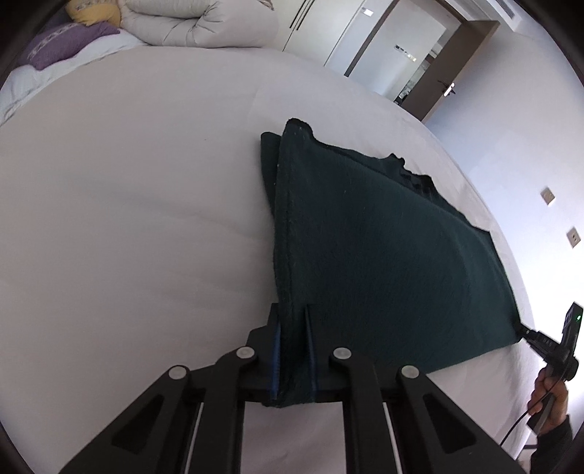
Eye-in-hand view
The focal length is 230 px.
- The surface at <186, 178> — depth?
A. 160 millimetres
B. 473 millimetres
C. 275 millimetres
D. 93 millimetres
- A. 160 millimetres
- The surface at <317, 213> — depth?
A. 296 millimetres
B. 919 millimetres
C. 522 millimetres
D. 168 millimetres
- D. 168 millimetres
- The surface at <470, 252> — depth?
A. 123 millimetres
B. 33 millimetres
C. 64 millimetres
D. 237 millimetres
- D. 237 millimetres
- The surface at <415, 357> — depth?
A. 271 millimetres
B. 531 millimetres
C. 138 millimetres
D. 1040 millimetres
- C. 138 millimetres
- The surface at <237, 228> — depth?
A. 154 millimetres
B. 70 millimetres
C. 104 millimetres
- A. 154 millimetres
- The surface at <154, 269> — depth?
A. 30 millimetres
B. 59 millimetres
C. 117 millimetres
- C. 117 millimetres
